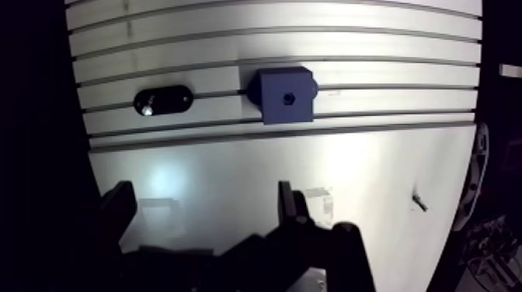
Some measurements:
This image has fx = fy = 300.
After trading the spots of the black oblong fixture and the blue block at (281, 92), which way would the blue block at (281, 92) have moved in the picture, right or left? Left
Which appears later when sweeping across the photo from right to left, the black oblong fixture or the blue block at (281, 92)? The black oblong fixture
